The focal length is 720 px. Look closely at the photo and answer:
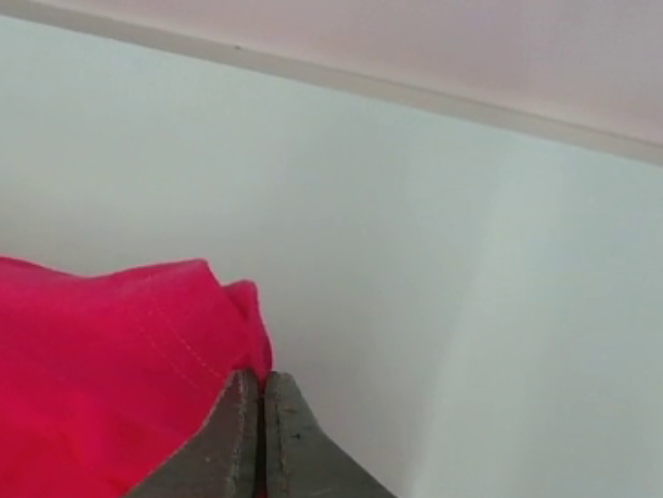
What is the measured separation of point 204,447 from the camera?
9.7 cm

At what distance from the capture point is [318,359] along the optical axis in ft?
1.282

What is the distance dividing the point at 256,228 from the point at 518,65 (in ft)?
0.617

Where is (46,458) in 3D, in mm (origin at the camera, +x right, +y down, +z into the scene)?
(-148, 109, 355)

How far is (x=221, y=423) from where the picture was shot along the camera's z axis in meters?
0.108

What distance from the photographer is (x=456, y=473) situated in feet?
1.185

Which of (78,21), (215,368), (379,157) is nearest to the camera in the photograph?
(215,368)

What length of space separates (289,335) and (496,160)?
0.551 ft

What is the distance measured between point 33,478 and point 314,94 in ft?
0.949

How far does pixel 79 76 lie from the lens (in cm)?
49.0

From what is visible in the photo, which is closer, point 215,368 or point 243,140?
point 215,368

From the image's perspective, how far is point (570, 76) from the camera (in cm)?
45.1

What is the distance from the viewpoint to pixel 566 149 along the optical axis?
45.5cm

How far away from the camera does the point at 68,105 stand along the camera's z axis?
0.478m

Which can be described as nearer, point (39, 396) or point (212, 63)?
point (39, 396)

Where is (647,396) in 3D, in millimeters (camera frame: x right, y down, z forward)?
(163, 77, 381)

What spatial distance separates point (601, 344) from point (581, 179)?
0.105 meters

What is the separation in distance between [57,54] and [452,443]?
37.1 centimetres

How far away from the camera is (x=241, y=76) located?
1.596 feet

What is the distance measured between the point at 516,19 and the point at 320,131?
0.130 m

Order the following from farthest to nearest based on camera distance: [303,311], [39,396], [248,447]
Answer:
[303,311]
[39,396]
[248,447]

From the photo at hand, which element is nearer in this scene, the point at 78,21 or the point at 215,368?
the point at 215,368

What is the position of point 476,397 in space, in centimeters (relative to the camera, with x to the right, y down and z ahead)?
(7.6, 7.8, 38.0)
